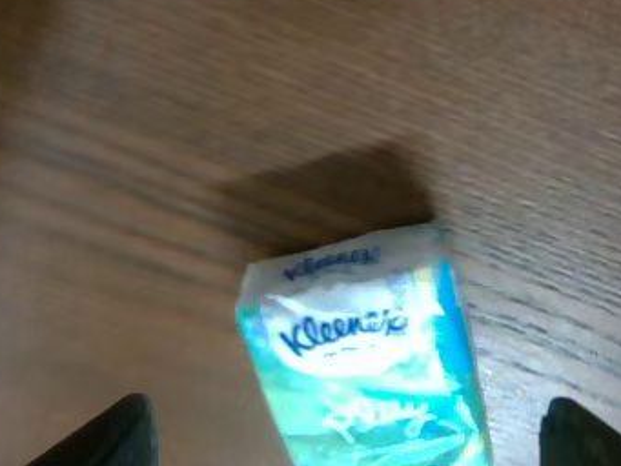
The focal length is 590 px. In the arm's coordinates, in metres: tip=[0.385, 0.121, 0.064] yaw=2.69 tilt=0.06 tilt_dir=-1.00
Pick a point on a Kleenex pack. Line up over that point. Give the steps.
Kleenex pack: at (348, 306)
Where the gripper would land: (355, 304)
Offset right in the image ~ -0.002 m
Offset up in the image ~ -0.001 m
Image right, in the arm's axes = (cos(yaw), sin(yaw)) = (cos(2.69), sin(2.69)) = (-0.900, 0.436)
Image up, in the arm's axes = (-sin(yaw), cos(yaw)) = (-0.436, -0.900)
Move = offset right * image right + offset up * image up = -0.002 * (-0.900, 0.436) + (-0.001) * (-0.436, -0.900) = (0.002, 0.000) m
Goal = tip + move = (0.385, 0.121) + (0.002, 0.000) = (0.387, 0.121) m
Distance to move = sqrt(0.002**2 + 0.000**2) = 0.002 m
Lined up before moving (within 0.02 m)? 0.002 < 0.02, so yes
